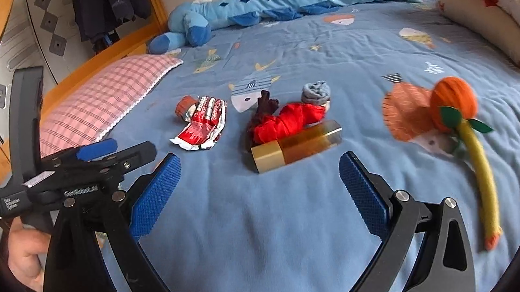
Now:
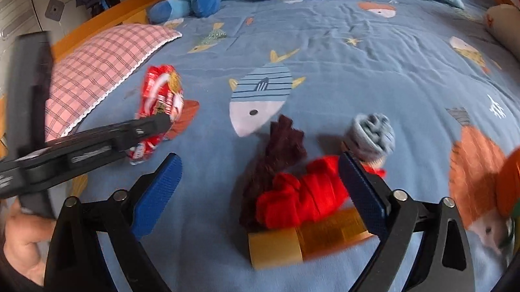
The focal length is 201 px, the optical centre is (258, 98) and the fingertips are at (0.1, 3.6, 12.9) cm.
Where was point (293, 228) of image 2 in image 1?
[276, 140]
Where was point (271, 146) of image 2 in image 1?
[258, 108]
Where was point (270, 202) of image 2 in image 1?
[260, 128]
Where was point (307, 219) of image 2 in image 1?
[282, 134]
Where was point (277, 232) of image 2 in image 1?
[267, 144]
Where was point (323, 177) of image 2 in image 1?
[288, 113]
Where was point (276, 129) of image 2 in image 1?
[260, 99]
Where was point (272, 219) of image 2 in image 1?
[262, 136]
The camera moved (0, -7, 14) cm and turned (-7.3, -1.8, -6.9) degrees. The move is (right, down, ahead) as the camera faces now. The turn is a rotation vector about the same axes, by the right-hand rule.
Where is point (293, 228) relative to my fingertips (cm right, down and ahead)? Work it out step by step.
In image 1: (276, 140)
Lens distortion: too large to triangulate
Estimated depth ≈ 12.0 cm
Right of the camera ≈ 2.5 cm
Down from the camera ≈ 9.3 cm
Offset = (right, down, depth) - fingertips = (2.5, 9.3, 12.0) - (0.1, 3.6, 12.9) = (2.4, 5.7, -0.9) cm
If I closed now, would that point be between the fingertips? no
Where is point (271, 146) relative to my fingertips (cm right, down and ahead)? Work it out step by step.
In image 1: (258, 108)
Lens distortion: small
With the camera's turn undone = (258, 108) rotated by (7.3, 1.8, 6.9) degrees = (265, 83)
Disparity in y = 83 - 146 = -63 px
Pixels from centre = 83 - 98 = -15 px
Depth = (focal length * move down - pixels from centre * move ahead) / disparity = (201 * (-7) - (-15) * 14) / (-63) = (-1407 - (-210)) / (-63) = -1197 / (-63) = 19.0 cm
Right of the camera ≈ 1.2 cm
Down from the camera ≈ 4.7 cm
Offset = (right, down, depth) - fingertips = (1.2, 4.7, 19.0) - (0.1, 3.6, 12.9) = (1.1, 1.1, 6.1) cm
If I closed now, would that point be between the fingertips? no
